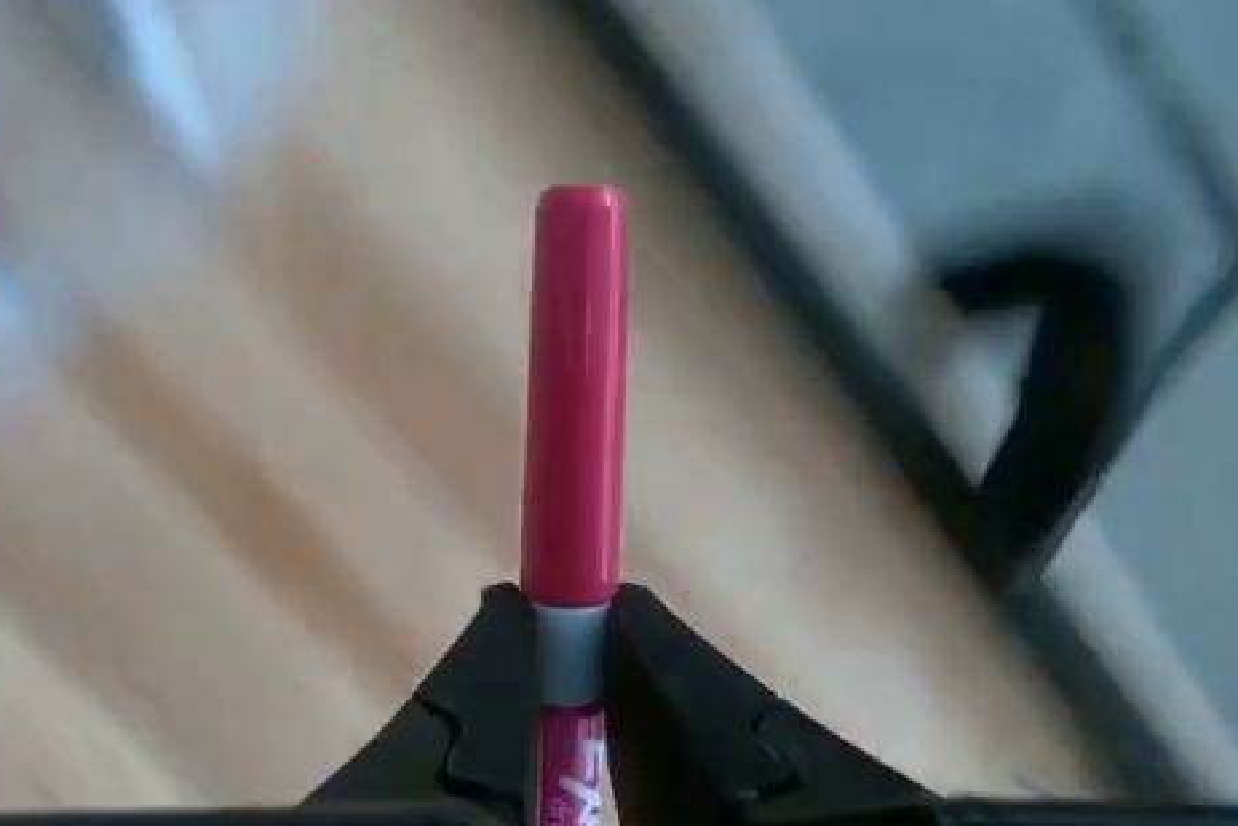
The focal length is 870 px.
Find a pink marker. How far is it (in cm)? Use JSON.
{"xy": [578, 322], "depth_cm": 9.3}
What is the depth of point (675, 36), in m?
0.222
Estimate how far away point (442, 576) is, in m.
0.209
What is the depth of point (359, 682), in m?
0.204
